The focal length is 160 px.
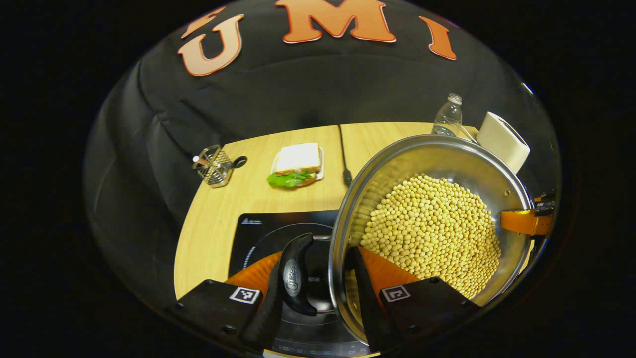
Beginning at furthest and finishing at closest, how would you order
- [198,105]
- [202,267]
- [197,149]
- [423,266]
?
[197,149], [198,105], [202,267], [423,266]

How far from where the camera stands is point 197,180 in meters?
0.63

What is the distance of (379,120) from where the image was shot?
0.51 m

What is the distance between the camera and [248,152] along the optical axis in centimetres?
49.4

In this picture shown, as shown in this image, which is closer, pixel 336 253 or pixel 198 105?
pixel 336 253

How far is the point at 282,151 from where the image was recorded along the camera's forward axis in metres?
0.40

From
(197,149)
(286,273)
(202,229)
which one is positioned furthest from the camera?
(197,149)

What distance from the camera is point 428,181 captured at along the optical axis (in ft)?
0.59

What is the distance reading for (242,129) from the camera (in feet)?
1.72

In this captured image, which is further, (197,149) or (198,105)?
(197,149)

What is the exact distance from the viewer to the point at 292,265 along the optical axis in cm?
9.9

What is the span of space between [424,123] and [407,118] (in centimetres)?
8.9

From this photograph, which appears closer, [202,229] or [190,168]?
[202,229]

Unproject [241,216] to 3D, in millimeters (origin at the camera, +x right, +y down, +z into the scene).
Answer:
(-147, 82, 274)

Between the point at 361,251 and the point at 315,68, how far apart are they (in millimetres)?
471

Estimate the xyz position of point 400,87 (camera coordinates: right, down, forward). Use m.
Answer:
(0.260, -0.326, 0.365)

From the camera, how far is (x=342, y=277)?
0.09m

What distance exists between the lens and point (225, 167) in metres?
0.41

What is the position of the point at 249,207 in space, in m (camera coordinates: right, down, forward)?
(-0.156, 0.074, 0.337)

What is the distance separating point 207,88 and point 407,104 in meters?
0.67

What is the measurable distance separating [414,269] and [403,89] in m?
0.53

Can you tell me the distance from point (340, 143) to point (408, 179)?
29.5 centimetres

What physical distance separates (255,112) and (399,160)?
0.49 m
